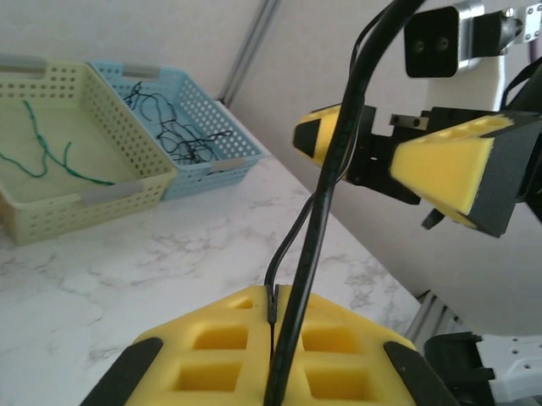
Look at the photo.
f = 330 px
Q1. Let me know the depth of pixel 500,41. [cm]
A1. Approximately 19.1 centimeters.

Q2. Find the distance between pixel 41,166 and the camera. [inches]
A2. Approximately 18.5 inches.

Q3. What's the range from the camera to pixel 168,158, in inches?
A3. Approximately 19.2 inches.

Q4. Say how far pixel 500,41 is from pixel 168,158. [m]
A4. Approximately 0.412 meters.

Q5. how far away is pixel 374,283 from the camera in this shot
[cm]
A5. Approximately 66.2 centimeters.

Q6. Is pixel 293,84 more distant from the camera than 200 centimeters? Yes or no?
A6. No.

